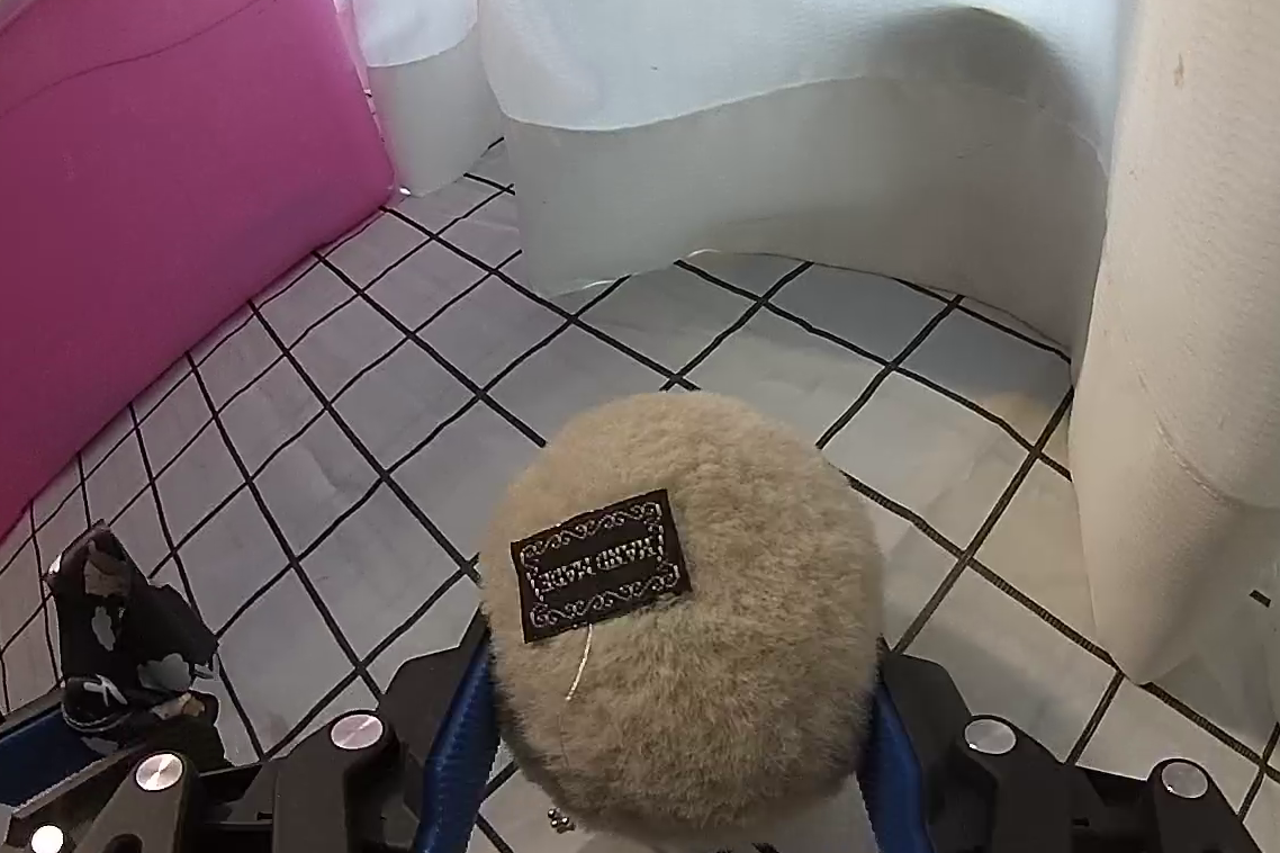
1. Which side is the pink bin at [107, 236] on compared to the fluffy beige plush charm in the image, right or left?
left
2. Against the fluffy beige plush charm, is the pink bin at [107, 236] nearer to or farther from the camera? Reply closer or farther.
farther
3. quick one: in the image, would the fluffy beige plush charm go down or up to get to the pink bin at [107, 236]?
up
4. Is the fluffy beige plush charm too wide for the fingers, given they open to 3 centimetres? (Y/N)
Y
